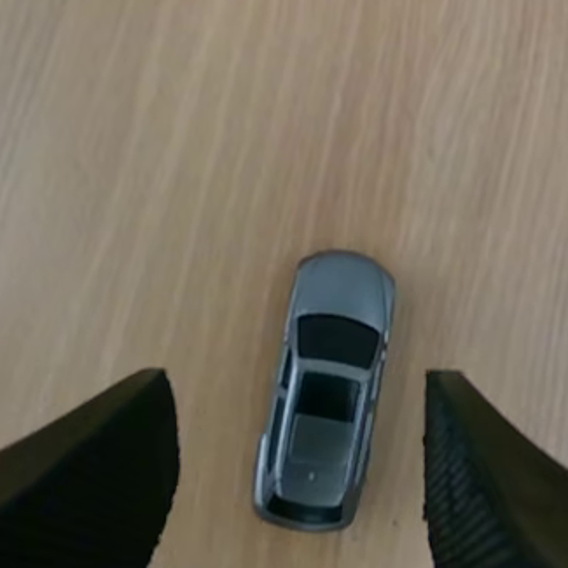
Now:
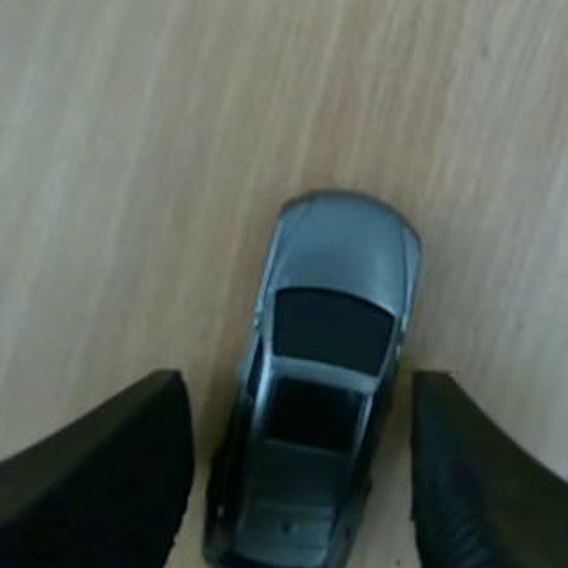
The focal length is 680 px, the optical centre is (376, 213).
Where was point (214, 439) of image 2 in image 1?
[256, 435]
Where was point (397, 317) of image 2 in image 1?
[381, 332]
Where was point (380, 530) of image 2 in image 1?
[380, 495]
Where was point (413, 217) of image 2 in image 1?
[389, 268]
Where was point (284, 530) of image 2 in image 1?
[310, 479]
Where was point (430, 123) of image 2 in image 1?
[397, 202]
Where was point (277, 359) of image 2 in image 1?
[301, 360]
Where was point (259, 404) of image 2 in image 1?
[290, 391]
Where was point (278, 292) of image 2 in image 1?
[299, 318]
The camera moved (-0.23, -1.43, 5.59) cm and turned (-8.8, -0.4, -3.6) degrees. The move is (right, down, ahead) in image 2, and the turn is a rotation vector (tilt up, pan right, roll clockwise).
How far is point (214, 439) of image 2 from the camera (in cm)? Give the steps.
Same point in image 1: (256, 435)
Lens distortion: small
Corrected for the turn = (256, 435) rotated by (8.8, 0.4, 3.6) degrees = (255, 317)
Disparity in y = 317 − 439 = -122 px
Pixels from centre = 317 − 213 = 104 px
Depth = (focal length × move down − pixels from centre × move ahead) / disparity = (680 × (-1.43) − 104 × 5.59) / (-122) = (-972.4 − 581.36) / (-122) = -1553.76 / (-122) = 12.7 cm
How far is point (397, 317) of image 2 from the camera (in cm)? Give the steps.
Same point in image 1: (381, 332)
Lens distortion: small
Corrected for the turn = (381, 332) rotated by (8.8, 0.4, 3.6) degrees = (382, 227)
Disparity in y = 227 − 317 = -90 px
Pixels from centre = 227 − 213 = 14 px
Depth = (focal length × move down − pixels from centre × move ahead) / disparity = (680 × (-1.43) − 14 × 5.59) / (-90) = (-972.4 − 78.26) / (-90) = -1050.66 / (-90) = 11.7 cm
